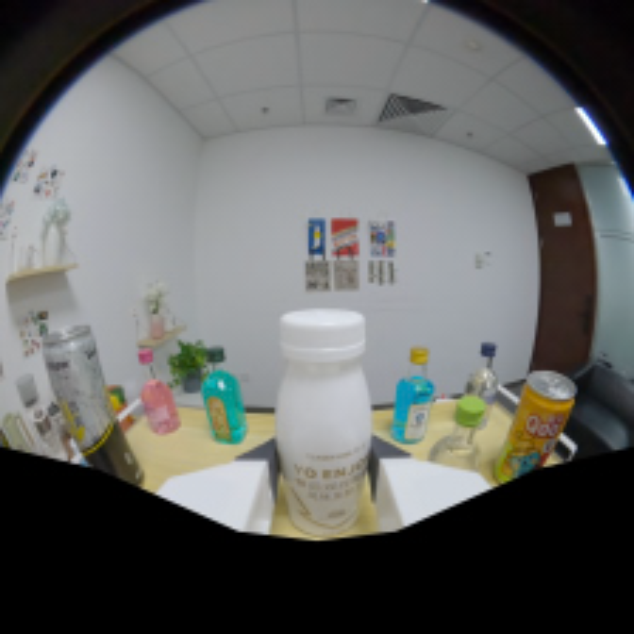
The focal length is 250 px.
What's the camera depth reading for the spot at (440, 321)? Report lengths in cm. roughly 197 centimeters
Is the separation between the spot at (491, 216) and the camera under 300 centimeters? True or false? true
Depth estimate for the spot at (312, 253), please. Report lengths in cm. roughly 186 centimeters
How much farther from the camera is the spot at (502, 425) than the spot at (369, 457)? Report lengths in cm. roughly 9 centimeters
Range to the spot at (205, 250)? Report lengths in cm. roughly 184 centimeters
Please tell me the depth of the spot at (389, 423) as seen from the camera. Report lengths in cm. roughly 26 centimeters
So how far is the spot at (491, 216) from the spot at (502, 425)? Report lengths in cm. roughly 243 centimeters
